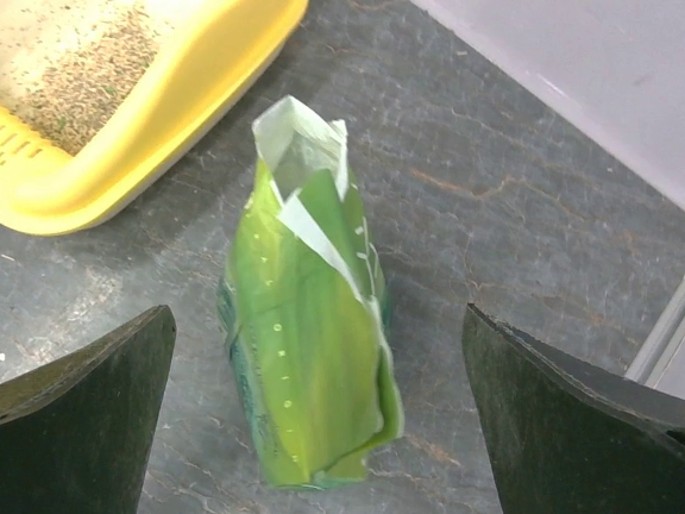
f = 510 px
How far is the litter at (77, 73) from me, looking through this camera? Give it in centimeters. approximately 49.3 cm
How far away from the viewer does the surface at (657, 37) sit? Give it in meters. approximately 0.453 m
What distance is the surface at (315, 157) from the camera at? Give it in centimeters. approximately 31.7 cm
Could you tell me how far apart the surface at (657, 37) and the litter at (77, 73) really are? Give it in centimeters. approximately 53.6 cm
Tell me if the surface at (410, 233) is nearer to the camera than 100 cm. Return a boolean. true
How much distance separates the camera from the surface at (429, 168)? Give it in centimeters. approximately 53.7 cm
